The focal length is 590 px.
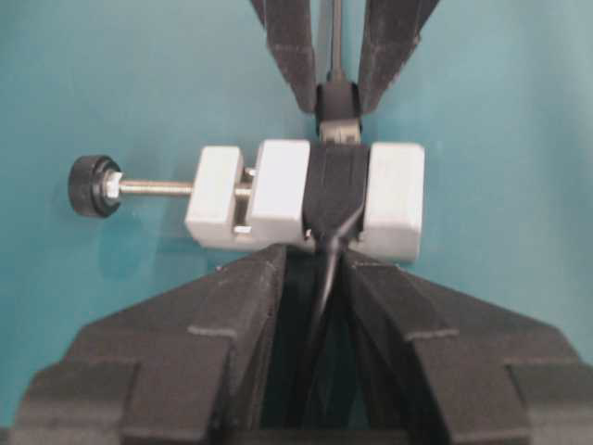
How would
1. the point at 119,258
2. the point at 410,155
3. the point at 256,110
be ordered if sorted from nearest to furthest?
the point at 410,155, the point at 119,258, the point at 256,110

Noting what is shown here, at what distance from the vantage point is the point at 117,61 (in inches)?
9.22

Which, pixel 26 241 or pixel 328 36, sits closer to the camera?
pixel 26 241

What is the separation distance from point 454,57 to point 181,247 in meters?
0.12

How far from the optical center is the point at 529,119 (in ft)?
0.64

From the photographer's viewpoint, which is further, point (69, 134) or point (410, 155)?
point (69, 134)

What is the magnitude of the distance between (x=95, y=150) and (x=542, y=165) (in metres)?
0.15

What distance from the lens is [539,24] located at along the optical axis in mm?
215

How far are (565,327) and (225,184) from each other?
103 millimetres

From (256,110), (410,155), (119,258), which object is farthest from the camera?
(256,110)

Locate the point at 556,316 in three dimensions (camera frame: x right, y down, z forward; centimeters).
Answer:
(7.5, 2.7, 16.3)

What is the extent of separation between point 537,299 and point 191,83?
0.14 metres

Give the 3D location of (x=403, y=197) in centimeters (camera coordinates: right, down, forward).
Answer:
(3.2, -0.6, 15.9)

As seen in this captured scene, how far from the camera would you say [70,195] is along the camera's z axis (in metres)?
0.18

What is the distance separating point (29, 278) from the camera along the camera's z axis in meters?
0.19

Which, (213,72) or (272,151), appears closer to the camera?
(272,151)

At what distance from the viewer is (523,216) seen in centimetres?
17.9

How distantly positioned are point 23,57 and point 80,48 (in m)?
0.02

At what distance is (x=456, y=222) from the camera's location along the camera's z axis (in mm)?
181

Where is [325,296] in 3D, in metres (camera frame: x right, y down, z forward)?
(0.011, 0.021, 0.166)

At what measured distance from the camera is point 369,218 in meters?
0.17

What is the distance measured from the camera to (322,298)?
166 mm

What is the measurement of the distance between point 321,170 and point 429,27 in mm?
84
